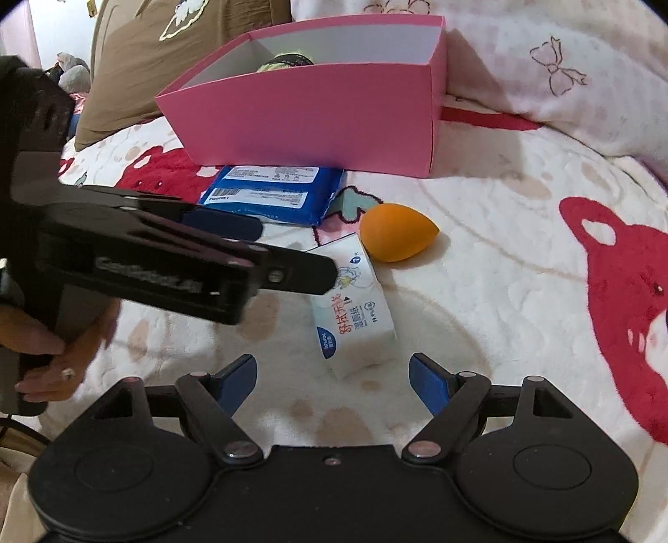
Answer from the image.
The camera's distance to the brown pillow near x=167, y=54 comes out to 396 mm.
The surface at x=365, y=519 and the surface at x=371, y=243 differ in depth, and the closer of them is the surface at x=365, y=519.
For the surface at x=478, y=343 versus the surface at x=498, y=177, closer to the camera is the surface at x=478, y=343.
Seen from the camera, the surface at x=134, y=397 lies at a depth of 70 mm.
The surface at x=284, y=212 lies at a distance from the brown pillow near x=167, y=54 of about 489 mm.
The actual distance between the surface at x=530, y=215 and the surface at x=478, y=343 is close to 123 mm.
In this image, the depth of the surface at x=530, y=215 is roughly 206 mm.
